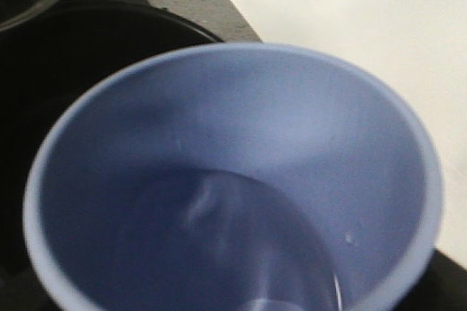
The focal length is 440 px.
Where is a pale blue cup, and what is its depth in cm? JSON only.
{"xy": [234, 197], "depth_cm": 15.8}
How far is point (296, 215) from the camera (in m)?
0.16
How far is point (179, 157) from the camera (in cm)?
15.0
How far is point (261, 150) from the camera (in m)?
0.16
